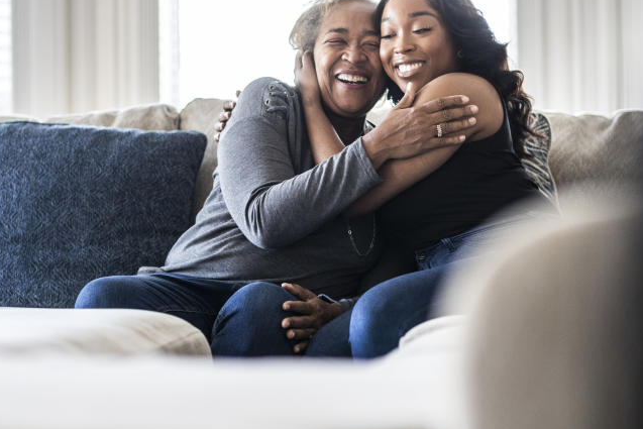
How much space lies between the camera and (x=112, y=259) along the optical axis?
75.4 inches

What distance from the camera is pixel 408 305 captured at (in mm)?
1217

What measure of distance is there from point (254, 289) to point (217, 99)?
0.87 m

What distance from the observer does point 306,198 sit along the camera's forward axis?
1.50m

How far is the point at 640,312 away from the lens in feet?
1.53

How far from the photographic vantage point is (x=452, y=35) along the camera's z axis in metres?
1.68

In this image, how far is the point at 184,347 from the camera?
0.97 metres

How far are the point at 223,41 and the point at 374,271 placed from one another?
201cm

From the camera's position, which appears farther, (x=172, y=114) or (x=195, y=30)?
(x=195, y=30)

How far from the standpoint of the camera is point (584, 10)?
3.32 m

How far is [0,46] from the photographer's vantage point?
332 centimetres

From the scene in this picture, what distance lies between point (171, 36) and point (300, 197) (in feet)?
6.98

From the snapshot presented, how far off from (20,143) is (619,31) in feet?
7.70

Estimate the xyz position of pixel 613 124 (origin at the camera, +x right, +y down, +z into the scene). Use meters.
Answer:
(0.68, -0.21, 1.99)

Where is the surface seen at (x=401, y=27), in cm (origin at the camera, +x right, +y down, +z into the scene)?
(16, -37, 168)

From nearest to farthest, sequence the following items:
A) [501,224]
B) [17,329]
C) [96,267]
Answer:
[17,329], [501,224], [96,267]

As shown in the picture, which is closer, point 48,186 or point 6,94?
point 48,186

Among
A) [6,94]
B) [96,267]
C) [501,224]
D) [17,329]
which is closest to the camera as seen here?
[17,329]

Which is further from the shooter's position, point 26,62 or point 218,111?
point 26,62

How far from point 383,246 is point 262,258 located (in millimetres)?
245

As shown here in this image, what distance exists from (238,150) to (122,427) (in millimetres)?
1229

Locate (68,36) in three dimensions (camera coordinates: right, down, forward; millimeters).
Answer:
(-1014, -711, 3374)

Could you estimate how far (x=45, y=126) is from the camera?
6.73 ft
